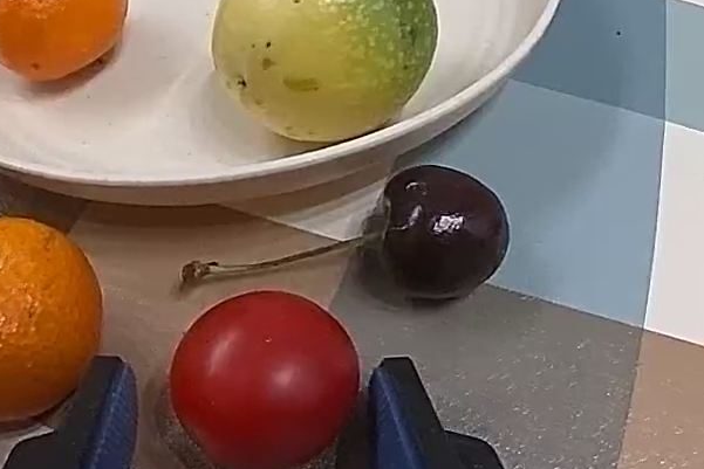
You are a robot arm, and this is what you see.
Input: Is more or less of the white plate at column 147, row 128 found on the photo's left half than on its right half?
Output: more
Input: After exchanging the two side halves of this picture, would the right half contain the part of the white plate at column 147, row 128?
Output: yes
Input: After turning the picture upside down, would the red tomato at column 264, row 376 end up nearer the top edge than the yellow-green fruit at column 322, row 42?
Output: yes
